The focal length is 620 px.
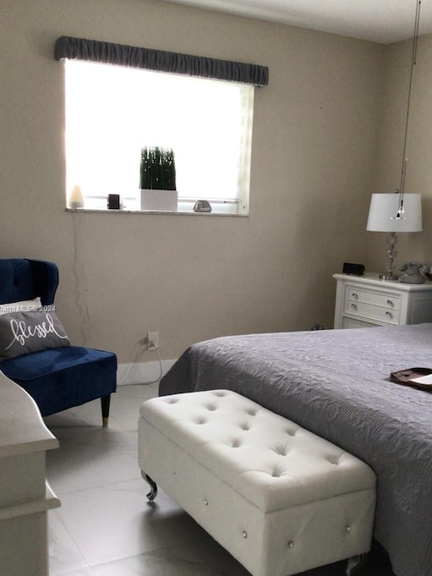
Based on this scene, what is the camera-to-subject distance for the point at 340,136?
464 centimetres

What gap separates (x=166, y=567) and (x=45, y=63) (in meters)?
2.82

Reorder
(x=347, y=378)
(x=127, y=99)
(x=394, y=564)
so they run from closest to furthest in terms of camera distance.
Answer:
(x=394, y=564) < (x=347, y=378) < (x=127, y=99)

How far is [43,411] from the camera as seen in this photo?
9.46 feet

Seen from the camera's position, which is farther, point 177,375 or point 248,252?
point 248,252

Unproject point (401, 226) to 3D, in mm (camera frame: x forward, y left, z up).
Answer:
(4070, -1216, 404)

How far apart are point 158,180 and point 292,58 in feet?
4.36

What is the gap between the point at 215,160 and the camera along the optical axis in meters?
4.25

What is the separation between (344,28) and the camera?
170 inches

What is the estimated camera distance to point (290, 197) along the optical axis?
4.49 meters

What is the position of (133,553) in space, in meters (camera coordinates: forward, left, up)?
(2.11, 0.29, -0.92)

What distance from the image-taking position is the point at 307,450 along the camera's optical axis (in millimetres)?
1945

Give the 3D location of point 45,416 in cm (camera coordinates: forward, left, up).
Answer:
(304, 85, -64)

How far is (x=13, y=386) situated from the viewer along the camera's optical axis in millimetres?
1120

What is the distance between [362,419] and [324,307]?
2.86 meters

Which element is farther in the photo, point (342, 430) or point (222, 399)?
point (222, 399)

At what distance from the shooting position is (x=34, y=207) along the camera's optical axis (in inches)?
143

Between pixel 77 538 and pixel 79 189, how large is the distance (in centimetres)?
215

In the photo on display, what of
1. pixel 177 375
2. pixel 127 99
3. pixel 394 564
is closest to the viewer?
pixel 394 564

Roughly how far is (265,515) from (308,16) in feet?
11.2

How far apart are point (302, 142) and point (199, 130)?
0.80 m

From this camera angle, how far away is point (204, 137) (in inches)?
165

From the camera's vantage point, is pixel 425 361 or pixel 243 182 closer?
pixel 425 361
